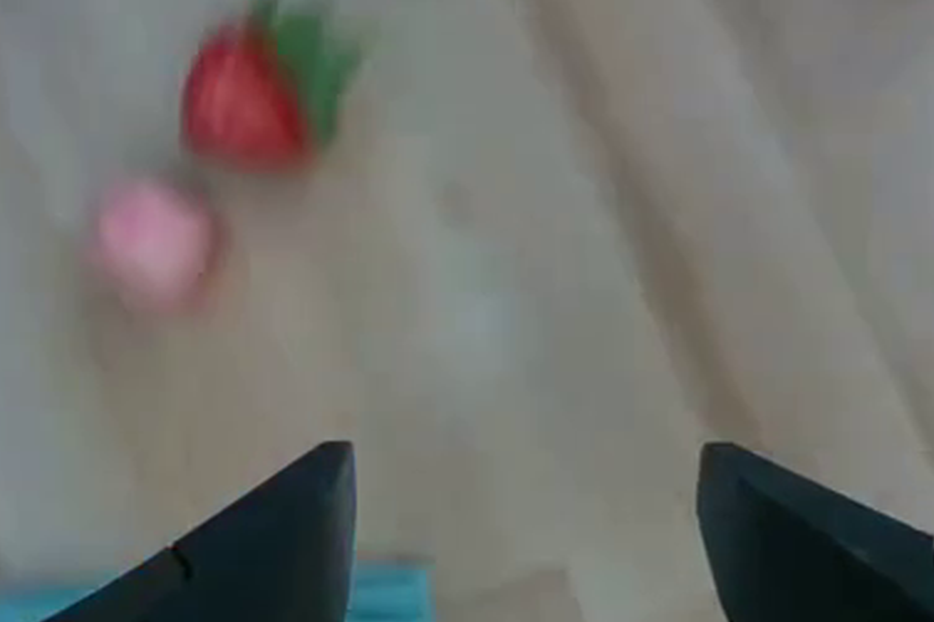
Query: Is the arm lined up on the small pink fruit, give or take 4 centimeters? Yes or no?
Result: No.
Query: Is the red strawberry at <241, 105> left or right of the gripper, and by how much? I need it in cm.
Result: Left by 6.3 centimeters.
Query: What is the remaining forward travel for the fingers to reach the small pink fruit? I need it in cm.
Result: Roughly 10.0 centimeters.
Query: How far from the camera would you say the red strawberry at <241, 105> is? I need it in cm.
Result: Roughly 18.4 centimeters.
